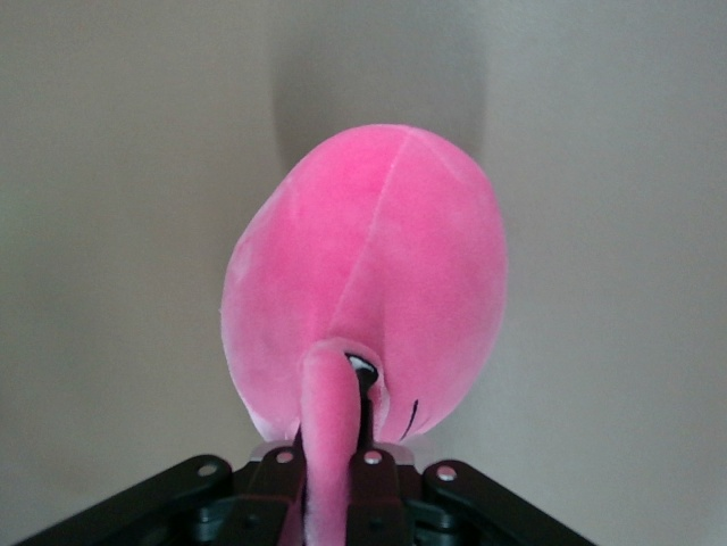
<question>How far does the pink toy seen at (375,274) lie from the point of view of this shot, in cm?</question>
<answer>Approximately 16.7 cm.</answer>
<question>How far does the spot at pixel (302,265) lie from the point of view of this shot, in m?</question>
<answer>Approximately 0.169 m.</answer>
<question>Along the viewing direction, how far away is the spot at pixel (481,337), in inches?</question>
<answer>Approximately 7.8 in.</answer>
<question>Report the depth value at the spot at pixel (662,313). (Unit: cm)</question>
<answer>Approximately 35.1 cm.</answer>
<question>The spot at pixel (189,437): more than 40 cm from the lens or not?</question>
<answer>Yep.</answer>
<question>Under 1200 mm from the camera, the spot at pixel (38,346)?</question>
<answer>Yep.</answer>
